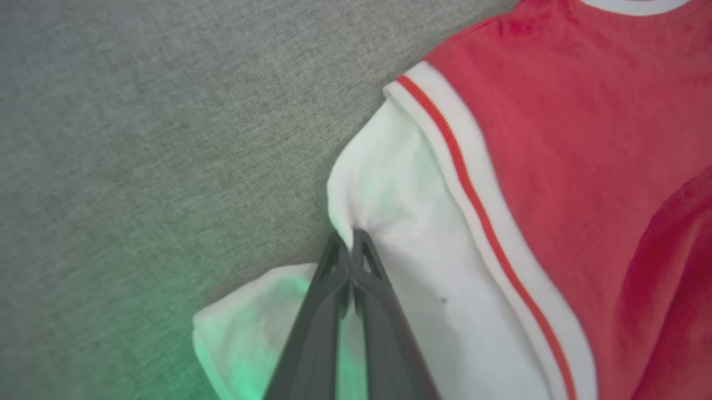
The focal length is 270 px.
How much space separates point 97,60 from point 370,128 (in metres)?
0.093

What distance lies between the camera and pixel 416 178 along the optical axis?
10.4cm

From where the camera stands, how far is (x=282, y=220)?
98mm

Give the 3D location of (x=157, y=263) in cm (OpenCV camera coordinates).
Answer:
(-6.4, 2.3, 8.6)

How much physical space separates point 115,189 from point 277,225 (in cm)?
5.2

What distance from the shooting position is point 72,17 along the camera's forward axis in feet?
0.269

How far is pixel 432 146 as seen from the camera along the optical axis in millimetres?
103

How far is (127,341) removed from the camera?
0.270ft

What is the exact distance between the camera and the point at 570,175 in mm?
114

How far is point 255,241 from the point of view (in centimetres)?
9.5

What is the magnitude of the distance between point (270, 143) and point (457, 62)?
0.253 feet

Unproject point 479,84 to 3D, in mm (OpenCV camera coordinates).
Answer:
(48, -42, 104)

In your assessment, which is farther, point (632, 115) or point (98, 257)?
point (632, 115)

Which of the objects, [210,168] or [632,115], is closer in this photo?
[210,168]

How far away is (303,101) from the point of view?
3.96 inches

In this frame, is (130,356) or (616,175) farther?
(616,175)

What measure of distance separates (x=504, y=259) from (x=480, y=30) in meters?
0.093

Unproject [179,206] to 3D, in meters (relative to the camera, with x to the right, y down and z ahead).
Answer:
(-0.058, 0.005, 0.090)

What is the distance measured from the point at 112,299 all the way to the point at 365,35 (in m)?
0.126

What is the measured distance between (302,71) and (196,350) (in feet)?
0.339

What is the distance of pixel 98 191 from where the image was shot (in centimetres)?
8.2
